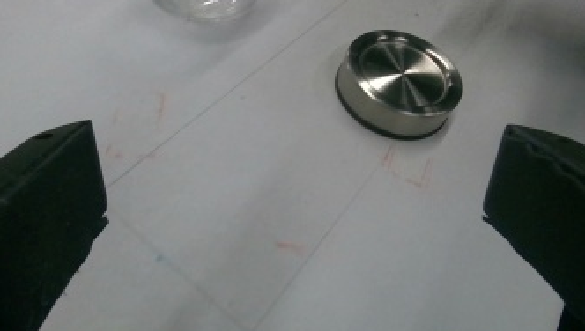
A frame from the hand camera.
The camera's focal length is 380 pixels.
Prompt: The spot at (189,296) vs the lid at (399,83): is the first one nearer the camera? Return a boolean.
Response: true

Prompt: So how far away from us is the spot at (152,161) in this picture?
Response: approximately 18.4 cm

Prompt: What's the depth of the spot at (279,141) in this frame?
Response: approximately 20.6 cm

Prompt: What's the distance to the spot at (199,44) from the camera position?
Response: approximately 23.5 cm

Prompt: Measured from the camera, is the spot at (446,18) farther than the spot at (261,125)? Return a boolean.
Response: true

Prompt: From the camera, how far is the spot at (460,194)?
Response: approximately 21.1 cm

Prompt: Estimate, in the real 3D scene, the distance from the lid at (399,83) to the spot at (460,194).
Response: approximately 7.0 cm

